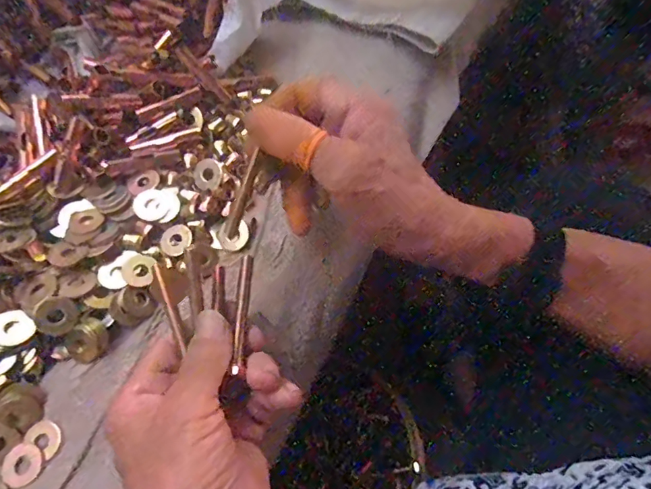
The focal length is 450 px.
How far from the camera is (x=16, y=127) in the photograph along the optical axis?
12.18 inches

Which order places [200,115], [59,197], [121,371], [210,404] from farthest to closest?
[200,115]
[59,197]
[121,371]
[210,404]

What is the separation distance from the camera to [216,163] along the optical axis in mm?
310

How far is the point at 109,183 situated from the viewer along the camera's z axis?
301 millimetres

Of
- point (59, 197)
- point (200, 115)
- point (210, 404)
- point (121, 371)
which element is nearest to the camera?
point (210, 404)

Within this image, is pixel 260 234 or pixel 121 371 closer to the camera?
pixel 121 371

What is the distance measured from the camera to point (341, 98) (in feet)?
0.73

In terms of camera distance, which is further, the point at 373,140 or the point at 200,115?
the point at 200,115

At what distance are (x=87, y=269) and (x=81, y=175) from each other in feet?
0.21

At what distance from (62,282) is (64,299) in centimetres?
1.1

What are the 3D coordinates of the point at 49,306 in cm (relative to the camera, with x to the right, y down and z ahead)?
(-15.4, 3.5, 26.6)

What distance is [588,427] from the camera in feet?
0.94

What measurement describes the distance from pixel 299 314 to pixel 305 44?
0.686 ft

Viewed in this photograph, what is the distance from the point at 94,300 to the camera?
27.4cm

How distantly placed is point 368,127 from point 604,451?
253mm

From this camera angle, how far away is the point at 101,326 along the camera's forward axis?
272 millimetres

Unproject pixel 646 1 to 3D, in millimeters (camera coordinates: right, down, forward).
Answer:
(360, -272, 484)

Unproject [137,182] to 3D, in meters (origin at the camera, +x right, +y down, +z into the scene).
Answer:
(-0.121, -0.041, 0.305)

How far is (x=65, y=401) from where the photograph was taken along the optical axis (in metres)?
0.26

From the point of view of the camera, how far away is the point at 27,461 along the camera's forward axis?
0.25m

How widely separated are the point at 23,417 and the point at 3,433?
0.01 meters

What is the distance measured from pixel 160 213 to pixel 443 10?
10.10 inches

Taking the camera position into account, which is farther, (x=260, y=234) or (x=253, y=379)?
(x=260, y=234)
